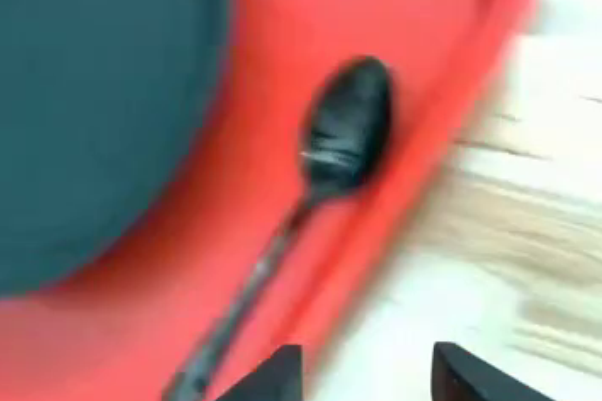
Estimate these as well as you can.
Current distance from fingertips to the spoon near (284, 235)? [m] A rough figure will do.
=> about 0.13 m
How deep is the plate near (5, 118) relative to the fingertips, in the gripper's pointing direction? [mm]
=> about 196 mm
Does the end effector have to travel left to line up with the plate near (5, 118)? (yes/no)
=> yes
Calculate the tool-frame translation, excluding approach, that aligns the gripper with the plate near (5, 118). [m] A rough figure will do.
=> left: 0.17 m / up: 0.03 m
